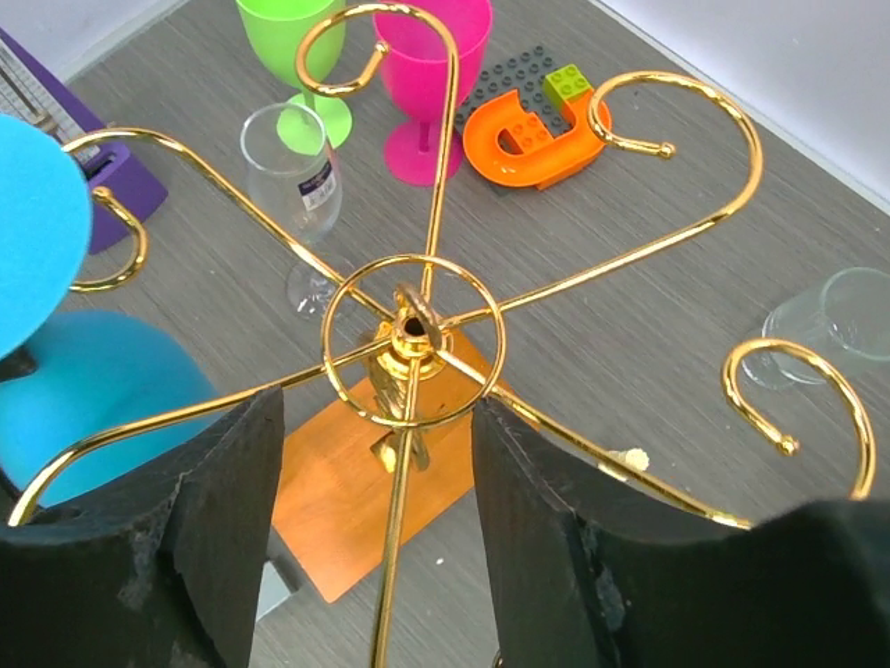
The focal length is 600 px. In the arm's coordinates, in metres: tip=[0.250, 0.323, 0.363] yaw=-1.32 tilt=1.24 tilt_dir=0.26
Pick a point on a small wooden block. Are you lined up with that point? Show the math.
Small wooden block: pixel (334, 480)
Where the gripper would land if it went straight down: (389, 510)
Offset right in the picture: about -0.043 m
Offset up in the picture: about 0.022 m
Picture right, in the arm's axes = (cos(yaw), sin(yaw)) = (cos(-1.32), sin(-1.32)) = (0.248, -0.969)
Picture up, in the arm's axes = (-sin(yaw), cos(yaw)) = (0.969, 0.248)
Move = offset right * picture right + offset up * picture up = -0.043 * (0.248, -0.969) + 0.022 * (0.969, 0.248) = (0.011, 0.047) m
New position = tip + move = (0.250, 0.323) + (0.011, 0.047) = (0.261, 0.370) m
Length of the move = sqrt(0.011^2 + 0.047^2) = 0.048 m
Lined up (within 0.02 m)? 0.048 >= 0.02, so no
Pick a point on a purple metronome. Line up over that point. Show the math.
Purple metronome: pixel (10, 86)
Where the gripper would land if it went straight down: (389, 510)
Offset right in the picture: about -0.258 m
Offset up in the picture: about 0.265 m
Picture right, in the arm's axes = (cos(yaw), sin(yaw)) = (cos(-1.32), sin(-1.32)) = (0.248, -0.969)
Picture up, in the arm's axes = (-sin(yaw), cos(yaw)) = (0.969, 0.248)
Move = offset right * picture right + offset up * picture up = -0.258 * (0.248, -0.969) + 0.265 * (0.969, 0.248) = (0.193, 0.316) m
New position = tip + move = (0.250, 0.323) + (0.193, 0.316) = (0.443, 0.639) m
Length of the move = sqrt(0.193^2 + 0.316^2) = 0.370 m
Lined up to begin with (within 0.02 m)? 0.370 >= 0.02, so no
